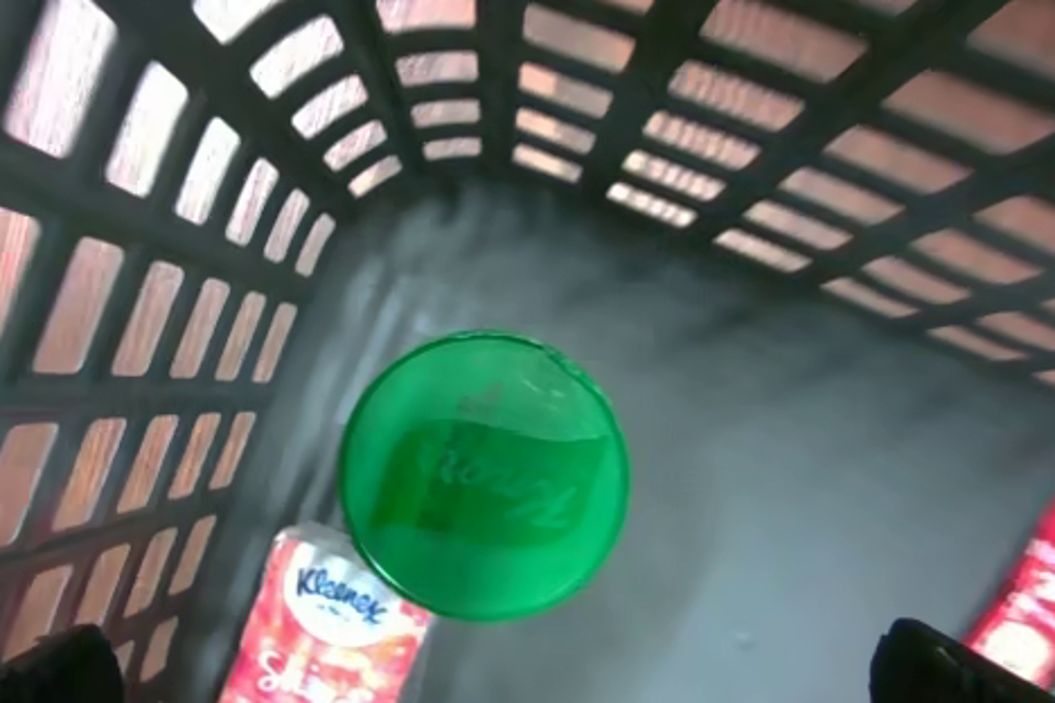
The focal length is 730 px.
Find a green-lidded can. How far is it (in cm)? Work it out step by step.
Position in the image: (485, 454)
Endpoints: (341, 475), (627, 475)
Apparent size = 627 − 341 = 286 px
Physical size ≈ 6.4 cm
Depth = focal length × physical size ÷ apparent size = 730 × 6.4 ÷ 286 = 16.3 cm
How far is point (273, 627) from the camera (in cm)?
22.5
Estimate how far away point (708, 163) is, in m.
0.182
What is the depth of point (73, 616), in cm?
17.1
